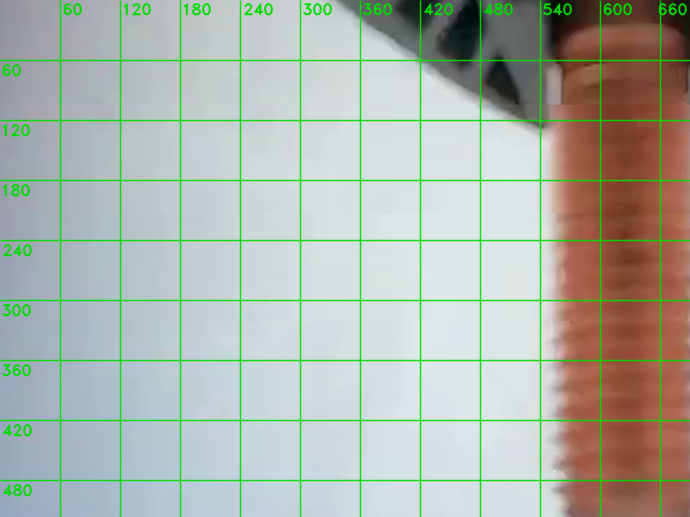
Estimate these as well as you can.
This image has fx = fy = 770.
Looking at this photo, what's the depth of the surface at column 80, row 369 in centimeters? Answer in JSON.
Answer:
{"value_cm": 16.8}
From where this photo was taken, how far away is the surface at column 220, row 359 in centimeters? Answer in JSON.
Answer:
{"value_cm": 16.5}
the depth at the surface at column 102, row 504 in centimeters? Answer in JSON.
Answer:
{"value_cm": 18.4}
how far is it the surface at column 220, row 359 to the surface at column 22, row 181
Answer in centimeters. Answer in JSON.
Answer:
{"value_cm": 5.2}
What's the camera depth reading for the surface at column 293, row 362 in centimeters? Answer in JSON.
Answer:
{"value_cm": 16.4}
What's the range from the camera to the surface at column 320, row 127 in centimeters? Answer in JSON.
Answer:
{"value_cm": 14.2}
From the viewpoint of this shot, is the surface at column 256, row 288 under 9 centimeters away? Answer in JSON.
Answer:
{"value": false}
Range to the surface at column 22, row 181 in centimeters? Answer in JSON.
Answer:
{"value_cm": 15.1}
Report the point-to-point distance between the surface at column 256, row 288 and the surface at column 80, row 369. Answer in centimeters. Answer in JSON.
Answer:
{"value_cm": 4.3}
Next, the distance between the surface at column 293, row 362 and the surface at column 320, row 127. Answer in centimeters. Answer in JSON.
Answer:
{"value_cm": 5.1}
